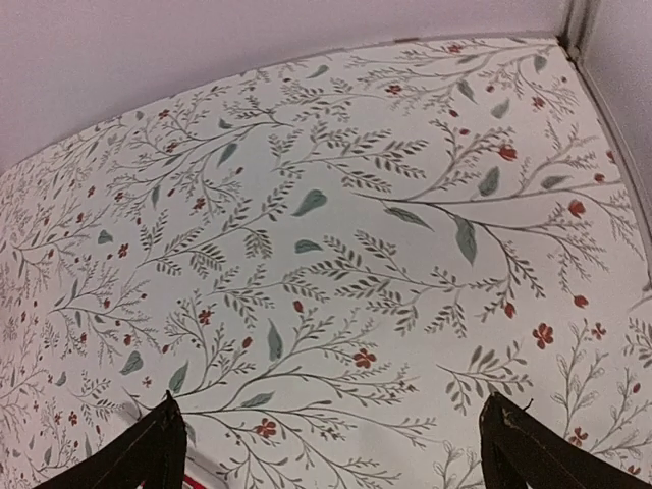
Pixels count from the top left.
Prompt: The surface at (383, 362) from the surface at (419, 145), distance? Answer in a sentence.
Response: The vector from the surface at (383, 362) to the surface at (419, 145) has a length of 189 mm.

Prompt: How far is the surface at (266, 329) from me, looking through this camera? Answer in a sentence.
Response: From the viewpoint of this photo, the surface at (266, 329) is 265 mm away.

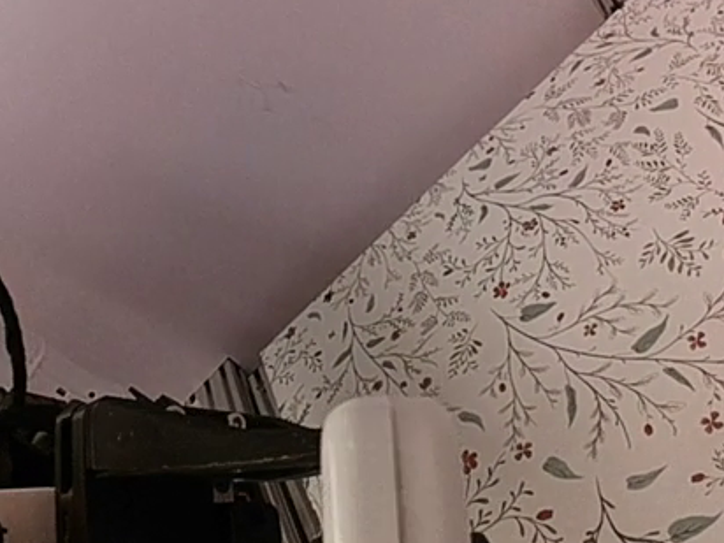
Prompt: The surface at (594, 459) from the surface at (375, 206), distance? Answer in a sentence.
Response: The vector from the surface at (594, 459) to the surface at (375, 206) has a length of 482 mm.

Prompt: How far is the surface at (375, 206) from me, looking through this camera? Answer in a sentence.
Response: From the viewpoint of this photo, the surface at (375, 206) is 767 mm away.

